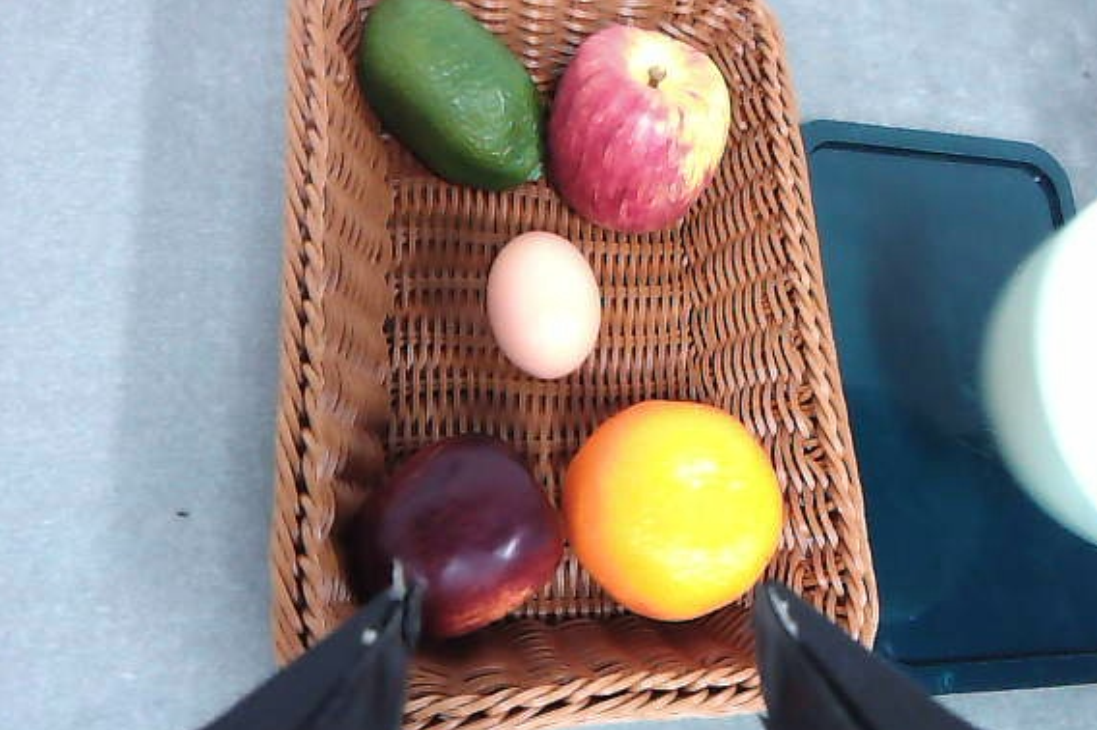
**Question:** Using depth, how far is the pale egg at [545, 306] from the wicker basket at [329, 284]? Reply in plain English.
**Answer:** Around 3.0 inches, point to point.

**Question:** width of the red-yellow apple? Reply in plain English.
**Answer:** I'd estimate 2.7 inches.

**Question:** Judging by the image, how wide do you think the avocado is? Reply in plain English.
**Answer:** Approximately 2.2 inches.

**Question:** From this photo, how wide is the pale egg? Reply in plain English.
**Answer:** 1.7 inches

